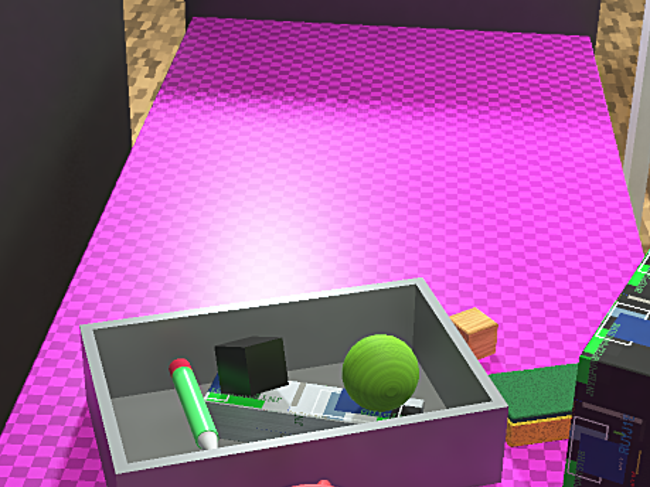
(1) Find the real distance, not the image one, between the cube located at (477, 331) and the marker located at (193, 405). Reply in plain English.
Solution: Straight-line distance, the cube located at (477, 331) to the marker located at (193, 405): 27.7 cm.
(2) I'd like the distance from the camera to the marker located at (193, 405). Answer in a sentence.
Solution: The marker located at (193, 405) sits 108.4 cm from the camera.
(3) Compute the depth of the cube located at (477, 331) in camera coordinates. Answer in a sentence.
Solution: The cube located at (477, 331) appears at a camera distance of 121.5 cm.
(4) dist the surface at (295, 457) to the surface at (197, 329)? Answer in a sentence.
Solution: A string stretched from the surface at (295, 457) to the surface at (197, 329) would measure 19.4 cm.
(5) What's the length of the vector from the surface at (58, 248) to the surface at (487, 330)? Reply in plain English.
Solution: Straight-line distance, the surface at (58, 248) to the surface at (487, 330): 67.8 cm.
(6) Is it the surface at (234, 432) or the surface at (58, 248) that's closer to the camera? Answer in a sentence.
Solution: Comparing the surface at (234, 432) and the surface at (58, 248), the smaller distance from the camera belongs to the surface at (234, 432).
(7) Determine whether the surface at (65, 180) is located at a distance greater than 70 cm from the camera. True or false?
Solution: True
